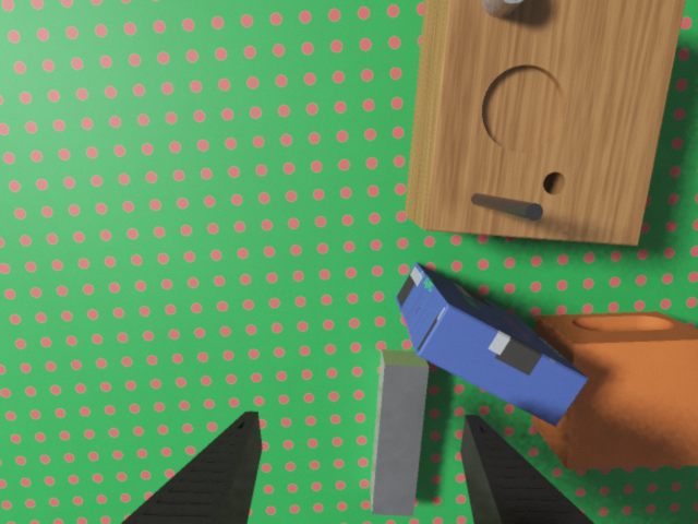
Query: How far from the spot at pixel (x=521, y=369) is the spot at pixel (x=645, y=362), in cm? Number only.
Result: 7.7
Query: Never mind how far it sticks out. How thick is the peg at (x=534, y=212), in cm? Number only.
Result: 0.4
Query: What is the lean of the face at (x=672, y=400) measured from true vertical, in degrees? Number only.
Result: 90
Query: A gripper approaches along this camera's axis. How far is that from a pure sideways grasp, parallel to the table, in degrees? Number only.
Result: 79
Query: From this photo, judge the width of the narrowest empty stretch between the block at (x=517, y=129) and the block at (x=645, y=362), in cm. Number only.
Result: 4.6
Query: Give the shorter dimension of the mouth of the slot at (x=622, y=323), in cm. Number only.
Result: 2.1
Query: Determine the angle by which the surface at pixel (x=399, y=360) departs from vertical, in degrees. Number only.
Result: 2
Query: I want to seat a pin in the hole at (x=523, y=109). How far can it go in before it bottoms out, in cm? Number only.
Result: 0.3
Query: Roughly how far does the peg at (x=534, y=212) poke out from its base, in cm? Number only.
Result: 5.2
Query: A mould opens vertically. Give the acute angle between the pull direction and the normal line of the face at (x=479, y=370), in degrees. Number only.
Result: 0
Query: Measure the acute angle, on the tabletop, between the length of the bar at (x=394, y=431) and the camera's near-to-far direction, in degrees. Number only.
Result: 5
